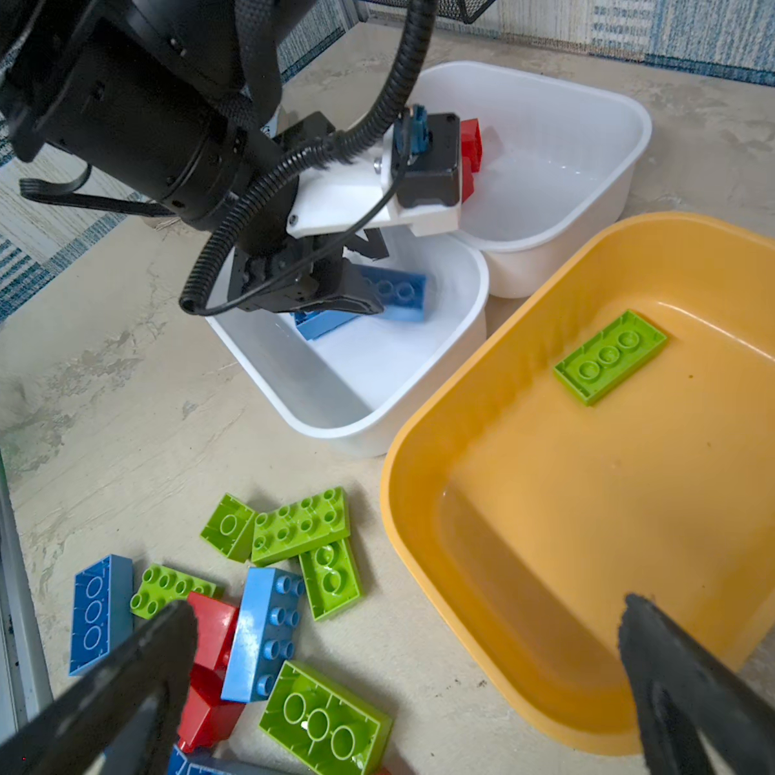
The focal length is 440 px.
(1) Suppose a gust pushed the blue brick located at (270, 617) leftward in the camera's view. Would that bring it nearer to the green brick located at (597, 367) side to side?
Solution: no
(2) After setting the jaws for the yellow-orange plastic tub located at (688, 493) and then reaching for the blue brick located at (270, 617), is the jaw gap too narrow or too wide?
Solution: too wide
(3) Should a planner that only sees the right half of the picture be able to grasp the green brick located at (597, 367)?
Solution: yes
